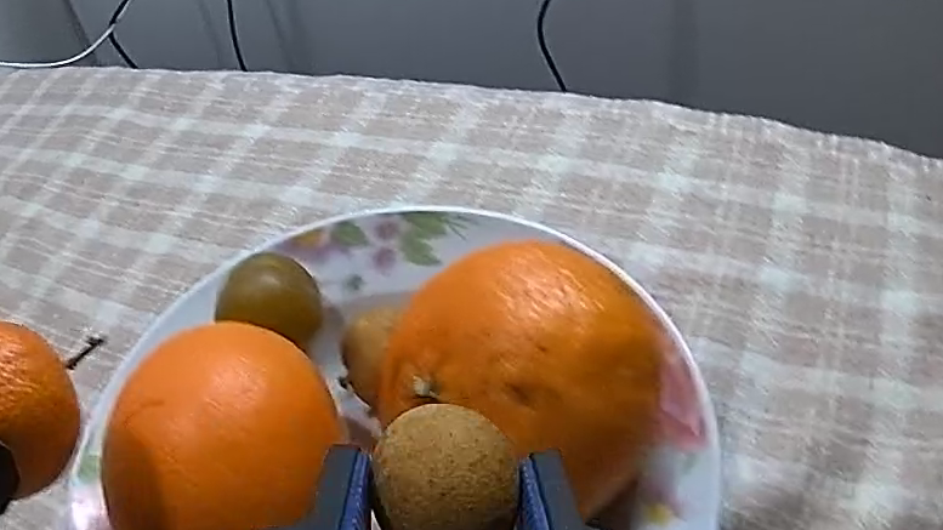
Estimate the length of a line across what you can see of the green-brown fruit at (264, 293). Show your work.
Real size ≈ 3.2 cm
Opposite edges: (225, 279), (324, 314)
Size in pixels = √((324 − 225)² + (314 − 279)²) = 105 px
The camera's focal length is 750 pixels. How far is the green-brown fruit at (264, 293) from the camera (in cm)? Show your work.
Distance = focal length × real size / size in pixels = 750 × 3.2 / 105 = 22.9 cm
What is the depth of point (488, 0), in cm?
46.3
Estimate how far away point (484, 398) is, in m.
0.155
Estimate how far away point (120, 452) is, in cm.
16.8
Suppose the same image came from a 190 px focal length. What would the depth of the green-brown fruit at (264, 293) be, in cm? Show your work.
Distance = focal length × real size / size in pixels = 190 × 3.2 / 105 = 5.8 cm
